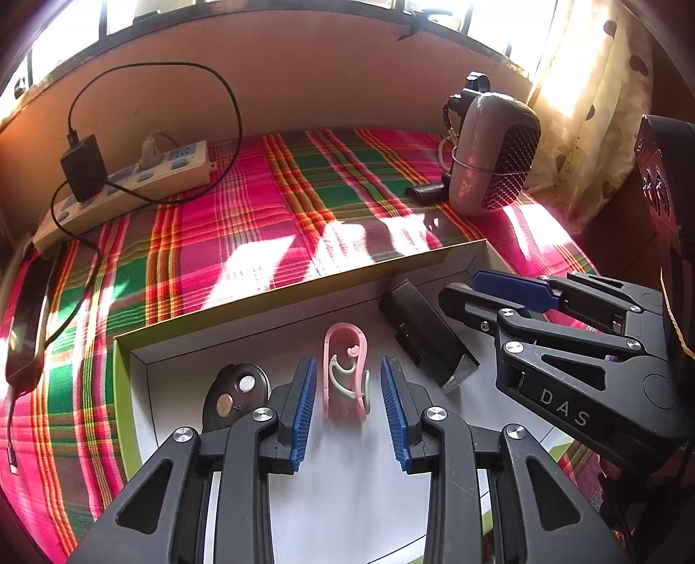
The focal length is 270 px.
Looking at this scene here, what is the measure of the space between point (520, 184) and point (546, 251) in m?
0.084

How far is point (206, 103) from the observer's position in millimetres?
246

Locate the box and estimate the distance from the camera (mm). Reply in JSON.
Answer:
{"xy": [278, 300], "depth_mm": 132}

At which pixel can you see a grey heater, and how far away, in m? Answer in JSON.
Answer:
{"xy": [491, 156], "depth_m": 0.183}

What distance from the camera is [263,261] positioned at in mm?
180

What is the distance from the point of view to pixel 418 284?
18.1cm

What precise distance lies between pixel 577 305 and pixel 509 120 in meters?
0.159

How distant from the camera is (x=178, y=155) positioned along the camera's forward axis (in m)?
0.225

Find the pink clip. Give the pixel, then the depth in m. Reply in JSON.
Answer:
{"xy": [345, 373], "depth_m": 0.126}

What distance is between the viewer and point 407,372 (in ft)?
0.475

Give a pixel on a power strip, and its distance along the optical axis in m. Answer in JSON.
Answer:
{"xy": [143, 182], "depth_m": 0.195}

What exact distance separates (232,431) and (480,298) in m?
0.122

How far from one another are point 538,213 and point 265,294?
1.239 ft

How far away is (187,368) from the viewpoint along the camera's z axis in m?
0.127

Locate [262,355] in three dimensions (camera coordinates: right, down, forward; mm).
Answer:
(-47, 34, 140)

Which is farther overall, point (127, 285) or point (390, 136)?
point (390, 136)

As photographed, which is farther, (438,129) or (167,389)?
(438,129)

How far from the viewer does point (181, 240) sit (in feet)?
0.607

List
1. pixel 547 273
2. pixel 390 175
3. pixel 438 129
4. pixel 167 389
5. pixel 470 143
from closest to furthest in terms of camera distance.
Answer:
pixel 167 389 → pixel 470 143 → pixel 547 273 → pixel 390 175 → pixel 438 129

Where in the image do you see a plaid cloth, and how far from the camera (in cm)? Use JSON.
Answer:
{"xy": [261, 208], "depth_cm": 21.5}

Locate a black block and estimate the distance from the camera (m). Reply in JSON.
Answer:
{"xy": [424, 336], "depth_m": 0.132}

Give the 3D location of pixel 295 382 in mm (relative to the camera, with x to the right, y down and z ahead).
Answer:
(-20, 33, 97)

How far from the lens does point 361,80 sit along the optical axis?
0.303m
